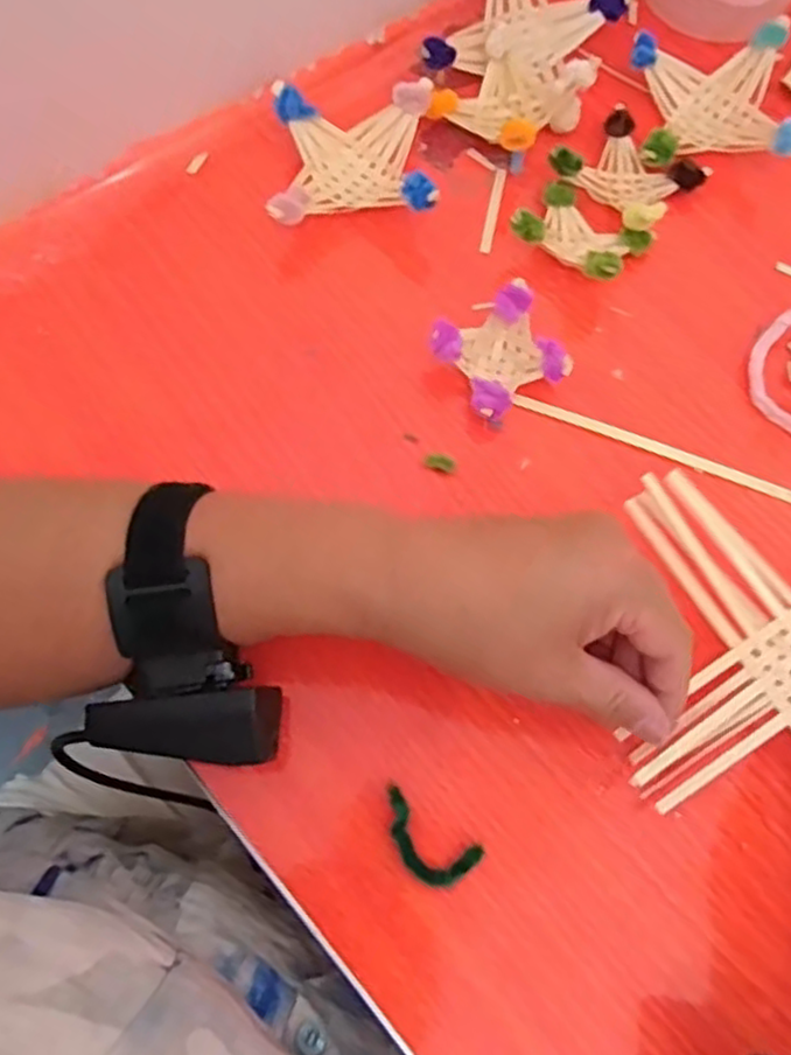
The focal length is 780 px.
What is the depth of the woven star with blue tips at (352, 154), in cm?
41.9
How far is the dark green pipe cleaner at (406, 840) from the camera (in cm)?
31.6
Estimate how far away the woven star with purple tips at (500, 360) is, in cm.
38.3
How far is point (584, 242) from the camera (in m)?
0.395
